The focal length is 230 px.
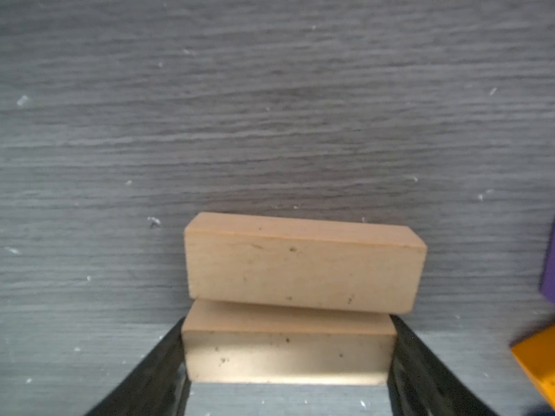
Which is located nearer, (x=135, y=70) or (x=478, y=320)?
(x=135, y=70)

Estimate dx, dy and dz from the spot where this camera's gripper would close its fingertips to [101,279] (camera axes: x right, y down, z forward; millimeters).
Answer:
(-74, -20, 3)

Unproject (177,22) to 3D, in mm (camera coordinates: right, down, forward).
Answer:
(-29, -51, 67)

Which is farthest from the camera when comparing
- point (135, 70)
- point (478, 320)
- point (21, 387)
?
point (21, 387)

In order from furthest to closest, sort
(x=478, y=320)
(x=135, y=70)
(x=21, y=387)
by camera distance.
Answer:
(x=21, y=387) > (x=478, y=320) > (x=135, y=70)

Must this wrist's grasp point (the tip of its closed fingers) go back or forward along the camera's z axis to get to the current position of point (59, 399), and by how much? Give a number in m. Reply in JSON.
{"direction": "forward", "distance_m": 0.028}

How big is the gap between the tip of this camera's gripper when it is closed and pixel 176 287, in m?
0.047

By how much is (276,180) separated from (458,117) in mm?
61

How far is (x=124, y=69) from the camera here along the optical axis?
0.072 meters

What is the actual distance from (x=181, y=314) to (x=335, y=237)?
0.075 metres

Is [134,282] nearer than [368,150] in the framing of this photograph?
No

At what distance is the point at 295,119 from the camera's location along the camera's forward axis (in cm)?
7.4

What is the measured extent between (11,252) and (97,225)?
0.130 feet

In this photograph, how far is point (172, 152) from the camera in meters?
0.080

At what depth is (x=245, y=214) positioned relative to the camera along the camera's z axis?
3.34 inches

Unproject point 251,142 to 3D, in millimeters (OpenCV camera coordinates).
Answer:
(-9, -21, 77)

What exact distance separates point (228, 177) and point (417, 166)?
6.4 cm

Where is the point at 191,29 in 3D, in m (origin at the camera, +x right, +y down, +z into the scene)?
(-0.025, -0.049, 0.068)

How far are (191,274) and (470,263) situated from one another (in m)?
0.101

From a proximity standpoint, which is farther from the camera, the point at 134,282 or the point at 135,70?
the point at 134,282

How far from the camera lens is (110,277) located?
98 millimetres

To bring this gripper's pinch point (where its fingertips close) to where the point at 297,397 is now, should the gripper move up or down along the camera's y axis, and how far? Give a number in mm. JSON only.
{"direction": "down", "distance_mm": 38}

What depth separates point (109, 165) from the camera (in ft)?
0.271

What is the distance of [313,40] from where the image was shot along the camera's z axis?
66 millimetres

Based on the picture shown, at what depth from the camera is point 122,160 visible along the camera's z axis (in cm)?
8.2

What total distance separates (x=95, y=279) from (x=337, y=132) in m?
0.109

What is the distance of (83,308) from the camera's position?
104 mm
